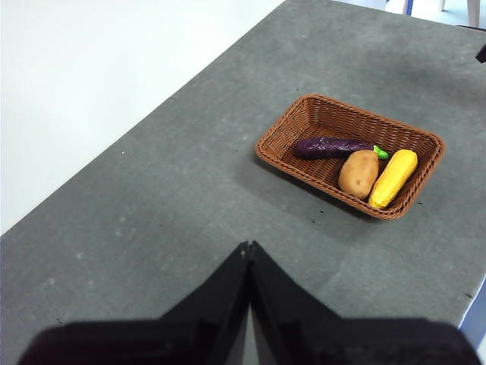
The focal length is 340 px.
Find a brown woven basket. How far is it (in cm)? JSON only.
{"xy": [304, 122], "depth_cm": 72.5}
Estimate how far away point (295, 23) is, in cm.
101.0
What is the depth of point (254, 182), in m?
0.69
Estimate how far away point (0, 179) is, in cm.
69.1
